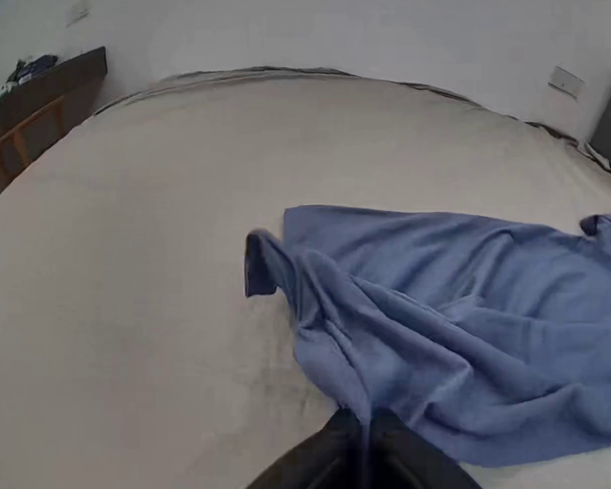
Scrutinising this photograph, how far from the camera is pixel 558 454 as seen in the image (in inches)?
4.49

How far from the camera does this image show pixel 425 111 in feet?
2.311

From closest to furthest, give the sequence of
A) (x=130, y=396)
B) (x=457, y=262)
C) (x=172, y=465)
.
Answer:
(x=172, y=465) → (x=130, y=396) → (x=457, y=262)

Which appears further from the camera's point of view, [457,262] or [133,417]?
[457,262]

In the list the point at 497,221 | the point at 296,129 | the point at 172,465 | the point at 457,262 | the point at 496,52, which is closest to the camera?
the point at 172,465

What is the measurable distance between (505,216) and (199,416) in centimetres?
43.7

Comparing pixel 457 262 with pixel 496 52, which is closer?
pixel 457 262

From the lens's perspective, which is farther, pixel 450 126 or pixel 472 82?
pixel 472 82

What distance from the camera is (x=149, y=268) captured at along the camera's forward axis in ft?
0.907

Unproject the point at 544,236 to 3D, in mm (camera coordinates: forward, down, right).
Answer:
(293, -23, 316)

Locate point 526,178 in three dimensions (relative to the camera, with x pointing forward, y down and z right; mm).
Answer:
(456, -154, 434)

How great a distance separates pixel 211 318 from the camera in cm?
23.2

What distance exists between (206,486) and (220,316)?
13.4 cm

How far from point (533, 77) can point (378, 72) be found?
63.9cm

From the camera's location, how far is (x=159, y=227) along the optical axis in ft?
1.065

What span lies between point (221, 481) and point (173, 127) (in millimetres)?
644

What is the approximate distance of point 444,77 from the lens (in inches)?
36.20

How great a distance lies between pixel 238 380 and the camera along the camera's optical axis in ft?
0.629

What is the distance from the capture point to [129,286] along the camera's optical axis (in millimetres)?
260

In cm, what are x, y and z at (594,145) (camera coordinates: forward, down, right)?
(79.3, -53.1, 124.8)

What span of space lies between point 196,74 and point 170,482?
52.20 inches

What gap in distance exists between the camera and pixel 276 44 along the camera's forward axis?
0.953 meters

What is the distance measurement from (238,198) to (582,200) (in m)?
0.687
